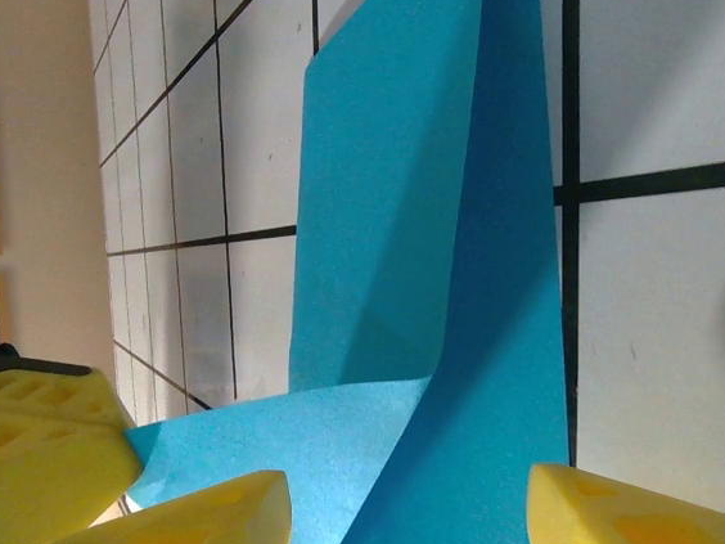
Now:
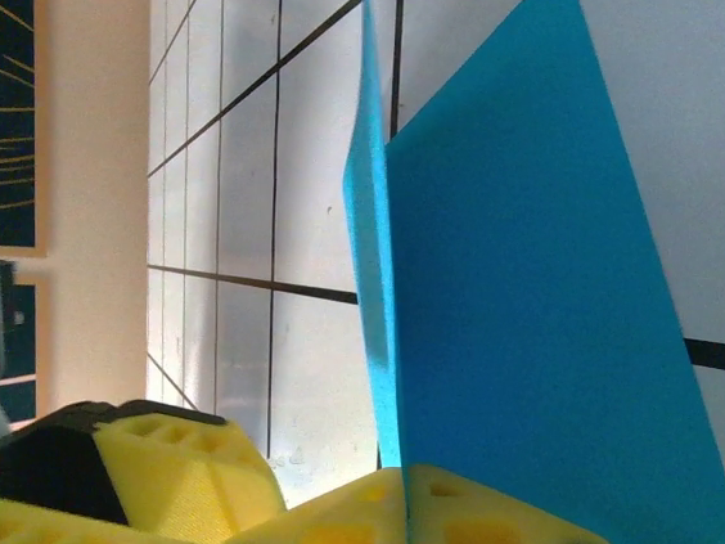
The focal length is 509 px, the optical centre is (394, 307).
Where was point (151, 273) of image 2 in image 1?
[111, 261]
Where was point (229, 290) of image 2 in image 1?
[188, 256]
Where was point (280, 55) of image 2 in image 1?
[218, 24]
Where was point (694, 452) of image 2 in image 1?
[540, 273]
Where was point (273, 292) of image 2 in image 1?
[228, 246]
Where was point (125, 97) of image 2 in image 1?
[69, 89]
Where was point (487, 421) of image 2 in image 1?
[404, 298]
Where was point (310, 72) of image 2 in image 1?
[245, 36]
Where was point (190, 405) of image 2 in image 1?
[161, 377]
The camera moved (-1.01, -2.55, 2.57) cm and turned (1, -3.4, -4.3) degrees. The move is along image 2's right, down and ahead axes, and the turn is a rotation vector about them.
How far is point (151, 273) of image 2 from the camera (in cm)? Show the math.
Same point in image 1: (111, 261)
Lens distortion: small
Without the rotation = (111, 261) rotated by (-1, 3.4, 4.3) degrees = (153, 252)
Shift in y = 252 − 273 = -21 px
Pixels from centre = 252 − 307 = -55 px
Depth = (focal length × move down − pixels from centre × move ahead) / shift = (509 × (-2.55) − (-55) × 2.57) / (-21) = (-1297.95 − (-141.35)) / (-21) = -1156.6 / (-21) = 55.1 cm
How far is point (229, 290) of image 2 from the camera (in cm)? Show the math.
Same point in image 1: (188, 256)
Lens distortion: small
Without the rotation = (188, 256) rotated by (-1, 3.4, 4.3) degrees = (227, 252)
Shift in y = 252 − 290 = -38 px
Pixels from centre = 252 − 307 = -55 px
Depth = (focal length × move down − pixels from centre × move ahead) / shift = (509 × (-2.55) − (-55) × 2.57) / (-38) = (-1297.95 − (-141.35)) / (-38) = -1156.6 / (-38) = 30.4 cm
